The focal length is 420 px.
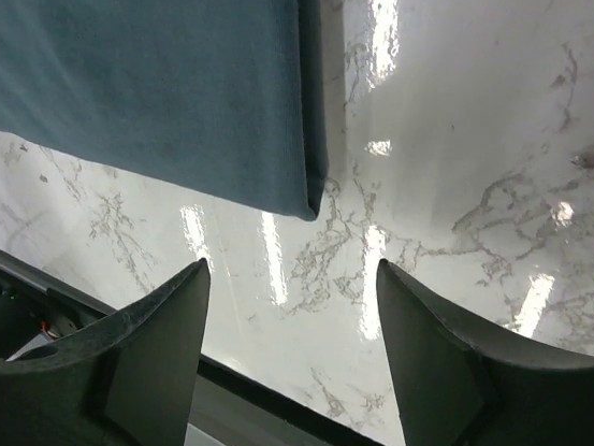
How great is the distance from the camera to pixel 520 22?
111 mm

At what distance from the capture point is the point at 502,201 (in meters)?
0.142

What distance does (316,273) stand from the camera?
21.5 cm

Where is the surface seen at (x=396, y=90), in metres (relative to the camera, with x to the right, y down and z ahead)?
(0.033, -0.044, 0.139)

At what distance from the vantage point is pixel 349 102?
0.150 metres

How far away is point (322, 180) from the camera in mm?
175

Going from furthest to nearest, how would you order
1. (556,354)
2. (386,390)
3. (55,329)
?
(55,329), (386,390), (556,354)

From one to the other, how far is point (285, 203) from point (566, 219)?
100 mm

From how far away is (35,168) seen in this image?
31.1 cm

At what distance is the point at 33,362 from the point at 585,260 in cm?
15.6

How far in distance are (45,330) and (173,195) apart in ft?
1.222

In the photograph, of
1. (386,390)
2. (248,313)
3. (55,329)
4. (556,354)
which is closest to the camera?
(556,354)

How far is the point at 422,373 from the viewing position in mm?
97

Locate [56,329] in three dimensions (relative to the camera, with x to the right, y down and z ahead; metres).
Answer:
(-0.284, 0.126, 0.495)

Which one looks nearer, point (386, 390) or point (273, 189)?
point (273, 189)

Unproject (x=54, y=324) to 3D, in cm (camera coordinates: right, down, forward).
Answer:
(-28.3, 11.8, 48.8)

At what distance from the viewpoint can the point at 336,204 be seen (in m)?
0.181

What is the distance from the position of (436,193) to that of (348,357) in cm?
12.8

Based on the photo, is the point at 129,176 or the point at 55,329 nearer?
the point at 129,176

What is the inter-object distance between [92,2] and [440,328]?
0.179 m

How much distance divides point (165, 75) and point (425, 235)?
0.123m

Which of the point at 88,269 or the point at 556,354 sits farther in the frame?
the point at 88,269

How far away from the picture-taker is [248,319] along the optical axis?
0.277 metres
